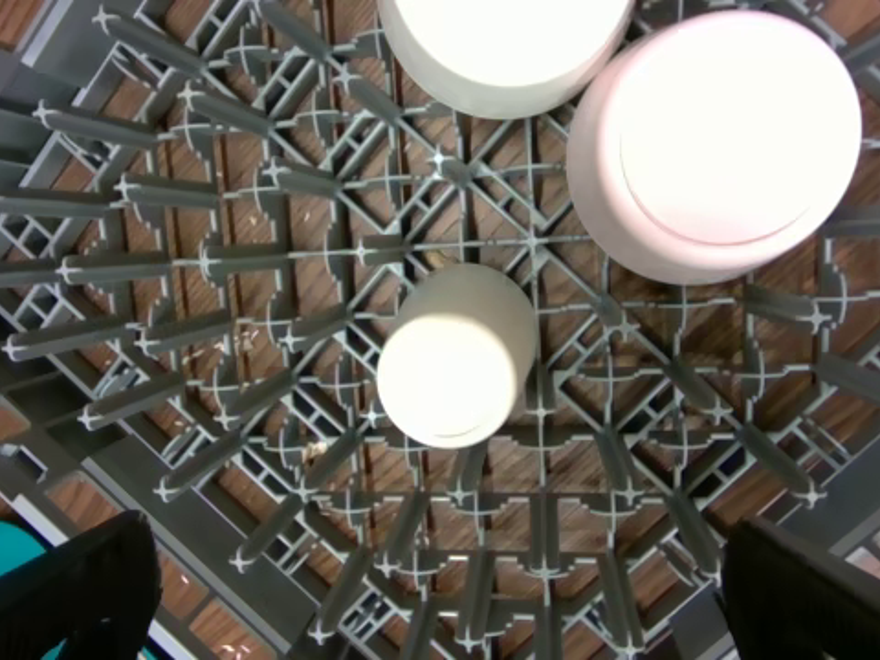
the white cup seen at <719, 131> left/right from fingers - right 106 millimeters
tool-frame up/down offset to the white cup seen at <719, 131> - up 46 millimeters
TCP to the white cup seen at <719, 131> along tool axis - 164 millimeters
